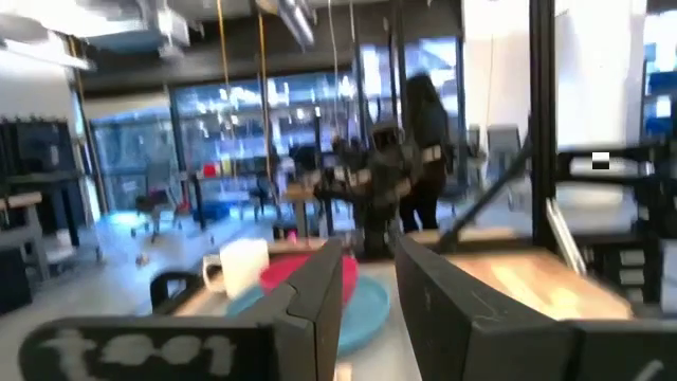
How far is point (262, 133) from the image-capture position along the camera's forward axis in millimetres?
4321

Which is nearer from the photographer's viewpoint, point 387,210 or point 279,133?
point 387,210

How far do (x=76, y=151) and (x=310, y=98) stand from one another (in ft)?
9.580

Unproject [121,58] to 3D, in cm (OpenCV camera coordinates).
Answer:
(-283.7, -174.0, 437.2)

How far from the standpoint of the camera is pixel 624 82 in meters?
3.394

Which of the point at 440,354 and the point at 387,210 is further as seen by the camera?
the point at 387,210

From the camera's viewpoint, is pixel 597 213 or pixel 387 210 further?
pixel 597 213

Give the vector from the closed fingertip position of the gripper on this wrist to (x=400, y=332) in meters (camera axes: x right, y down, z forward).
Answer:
(0.072, 0.174, 0.365)

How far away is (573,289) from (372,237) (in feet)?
1.234

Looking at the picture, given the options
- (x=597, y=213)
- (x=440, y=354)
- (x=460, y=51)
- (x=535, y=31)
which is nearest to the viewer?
(x=440, y=354)

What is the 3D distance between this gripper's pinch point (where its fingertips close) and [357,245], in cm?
68.8

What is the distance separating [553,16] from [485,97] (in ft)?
11.442

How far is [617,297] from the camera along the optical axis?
0.514 metres

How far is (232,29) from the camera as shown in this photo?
421.2 cm

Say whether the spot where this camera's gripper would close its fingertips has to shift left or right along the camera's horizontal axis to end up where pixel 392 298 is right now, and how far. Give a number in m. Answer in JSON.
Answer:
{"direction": "right", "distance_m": 0.077}

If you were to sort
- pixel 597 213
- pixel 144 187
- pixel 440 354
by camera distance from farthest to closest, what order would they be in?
pixel 144 187 > pixel 597 213 > pixel 440 354

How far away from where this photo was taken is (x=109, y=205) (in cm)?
462.1

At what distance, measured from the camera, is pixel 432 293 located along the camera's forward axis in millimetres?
74

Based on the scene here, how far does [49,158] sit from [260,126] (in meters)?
2.363

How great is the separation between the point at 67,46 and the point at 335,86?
130.19 inches

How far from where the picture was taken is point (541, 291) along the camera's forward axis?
555mm

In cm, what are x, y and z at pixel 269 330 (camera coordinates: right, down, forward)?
(-0.7, 1.4, 3.6)

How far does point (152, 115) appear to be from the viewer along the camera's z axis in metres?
4.439

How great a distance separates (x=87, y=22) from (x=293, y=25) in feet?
7.338

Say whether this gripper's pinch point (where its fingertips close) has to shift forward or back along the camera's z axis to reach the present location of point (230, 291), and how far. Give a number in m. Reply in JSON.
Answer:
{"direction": "forward", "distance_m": 0.486}

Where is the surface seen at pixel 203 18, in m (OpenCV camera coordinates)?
(-1.692, -2.155, 4.181)

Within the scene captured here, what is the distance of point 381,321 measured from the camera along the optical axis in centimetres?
45.7
